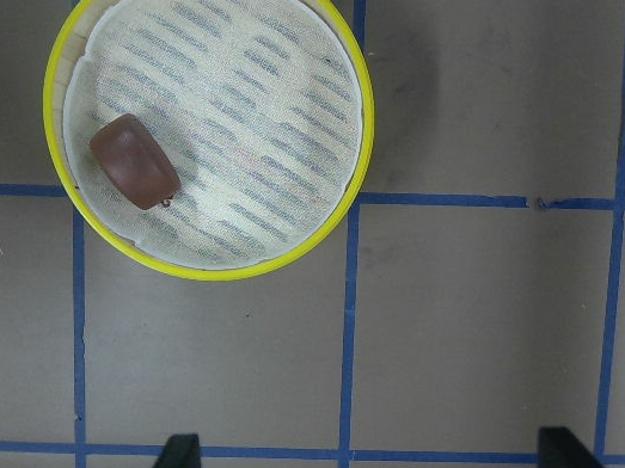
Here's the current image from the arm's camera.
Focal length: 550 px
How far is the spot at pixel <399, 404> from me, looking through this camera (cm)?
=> 50.6
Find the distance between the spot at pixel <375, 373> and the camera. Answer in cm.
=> 50.4
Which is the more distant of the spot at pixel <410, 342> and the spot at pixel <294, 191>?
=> spot at pixel <410, 342>
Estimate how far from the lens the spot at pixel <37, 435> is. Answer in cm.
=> 51.6
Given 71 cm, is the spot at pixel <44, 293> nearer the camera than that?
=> yes
